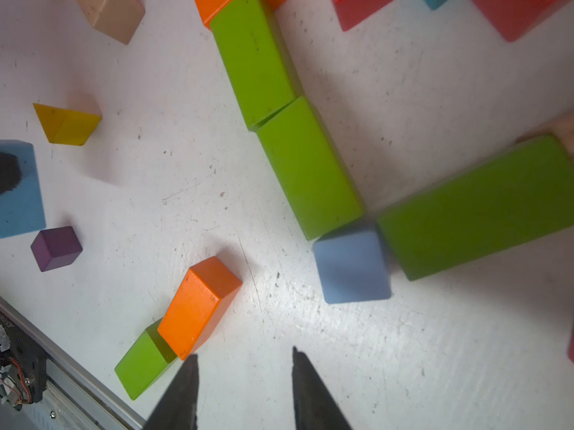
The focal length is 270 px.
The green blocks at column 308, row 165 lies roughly 0.087 m from the fingertips.
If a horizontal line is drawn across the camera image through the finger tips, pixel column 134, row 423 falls below it.
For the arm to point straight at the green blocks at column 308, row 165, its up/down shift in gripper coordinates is 0.051 m up.
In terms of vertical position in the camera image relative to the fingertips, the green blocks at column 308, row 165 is further up.
